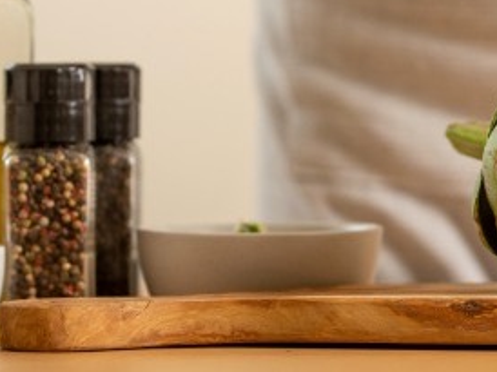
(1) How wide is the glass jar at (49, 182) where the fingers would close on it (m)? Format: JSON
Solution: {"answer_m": 0.04}
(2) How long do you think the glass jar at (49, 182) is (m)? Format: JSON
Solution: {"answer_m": 0.11}
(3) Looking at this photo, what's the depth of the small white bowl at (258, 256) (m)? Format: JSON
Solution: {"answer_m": 1.33}
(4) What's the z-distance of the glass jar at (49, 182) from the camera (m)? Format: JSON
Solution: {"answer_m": 1.31}
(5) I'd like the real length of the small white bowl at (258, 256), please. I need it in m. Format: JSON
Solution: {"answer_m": 0.12}
